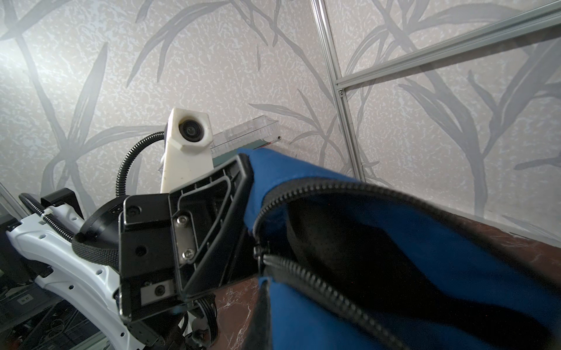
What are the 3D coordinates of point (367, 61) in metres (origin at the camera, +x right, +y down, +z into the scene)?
(0.289, -0.332, 0.604)

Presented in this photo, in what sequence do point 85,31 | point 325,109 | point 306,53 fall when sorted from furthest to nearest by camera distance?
point 325,109, point 306,53, point 85,31

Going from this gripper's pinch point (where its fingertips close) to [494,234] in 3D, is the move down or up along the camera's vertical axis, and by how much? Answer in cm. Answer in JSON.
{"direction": "down", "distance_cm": 6.9}

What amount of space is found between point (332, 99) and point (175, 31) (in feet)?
1.83

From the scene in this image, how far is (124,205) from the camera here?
0.12 m

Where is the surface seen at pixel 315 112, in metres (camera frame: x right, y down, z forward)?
(0.159, -0.227, 0.750)

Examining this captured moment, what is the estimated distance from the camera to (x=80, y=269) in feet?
0.79

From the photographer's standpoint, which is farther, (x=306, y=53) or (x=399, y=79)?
(x=306, y=53)

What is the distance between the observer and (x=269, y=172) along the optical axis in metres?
0.08

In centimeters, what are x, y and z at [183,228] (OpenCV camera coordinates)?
(-5.8, 3.2, 12.7)

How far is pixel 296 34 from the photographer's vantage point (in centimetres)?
67.2

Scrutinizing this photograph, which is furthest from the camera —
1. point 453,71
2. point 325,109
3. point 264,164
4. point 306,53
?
point 325,109

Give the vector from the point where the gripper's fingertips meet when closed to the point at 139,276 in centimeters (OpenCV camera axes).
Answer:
(-7.8, 0.5, 2.2)

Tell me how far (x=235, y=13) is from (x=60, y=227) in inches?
25.60

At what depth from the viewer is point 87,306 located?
0.30 m

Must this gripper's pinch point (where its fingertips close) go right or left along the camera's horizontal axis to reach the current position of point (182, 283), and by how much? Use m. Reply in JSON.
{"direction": "left", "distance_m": 0.051}

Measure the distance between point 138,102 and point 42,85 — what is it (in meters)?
0.20

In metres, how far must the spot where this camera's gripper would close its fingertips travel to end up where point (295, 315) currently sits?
0.04

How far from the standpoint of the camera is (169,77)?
575 mm

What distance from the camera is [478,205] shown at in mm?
501

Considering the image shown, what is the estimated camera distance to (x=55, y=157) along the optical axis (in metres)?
0.52

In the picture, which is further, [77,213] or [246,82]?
[246,82]

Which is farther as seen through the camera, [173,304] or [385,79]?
[385,79]

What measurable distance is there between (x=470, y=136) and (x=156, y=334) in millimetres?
674

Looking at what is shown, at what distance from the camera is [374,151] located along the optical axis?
73.5cm

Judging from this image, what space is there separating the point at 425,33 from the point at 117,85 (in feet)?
2.56

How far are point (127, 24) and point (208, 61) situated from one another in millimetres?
210
